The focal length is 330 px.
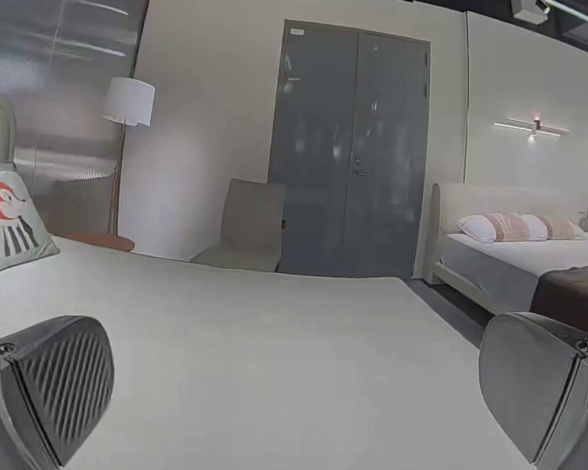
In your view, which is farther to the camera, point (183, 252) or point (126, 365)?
point (183, 252)

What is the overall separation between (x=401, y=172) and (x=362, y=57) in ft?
3.724

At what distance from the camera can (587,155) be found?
300.5 centimetres

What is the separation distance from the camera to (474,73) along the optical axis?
2768 mm

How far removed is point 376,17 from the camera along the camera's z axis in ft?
8.665

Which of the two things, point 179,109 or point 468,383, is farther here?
point 179,109

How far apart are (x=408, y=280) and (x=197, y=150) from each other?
2.321 m

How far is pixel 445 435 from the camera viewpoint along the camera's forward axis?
1.682 ft

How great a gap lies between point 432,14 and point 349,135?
1.593m

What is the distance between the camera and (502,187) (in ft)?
9.383

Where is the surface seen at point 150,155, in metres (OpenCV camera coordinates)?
(-1.285, -0.664, 2.741)

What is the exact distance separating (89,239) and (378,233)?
2.372 m

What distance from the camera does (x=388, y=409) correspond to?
60.0 cm

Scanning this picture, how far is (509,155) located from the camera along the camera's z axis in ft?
9.643

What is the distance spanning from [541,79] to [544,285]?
2.787 m

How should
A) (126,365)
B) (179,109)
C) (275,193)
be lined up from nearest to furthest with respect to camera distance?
(126,365) < (275,193) < (179,109)

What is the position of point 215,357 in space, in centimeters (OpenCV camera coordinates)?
(-17.6, 28.8, 74.0)

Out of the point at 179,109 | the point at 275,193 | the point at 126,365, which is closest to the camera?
the point at 126,365

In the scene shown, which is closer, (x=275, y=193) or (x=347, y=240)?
(x=275, y=193)

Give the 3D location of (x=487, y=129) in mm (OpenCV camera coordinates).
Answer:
(1956, -969, 2880)

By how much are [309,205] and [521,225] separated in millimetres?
1915

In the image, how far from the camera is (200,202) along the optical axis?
9.377ft

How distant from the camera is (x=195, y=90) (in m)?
2.686
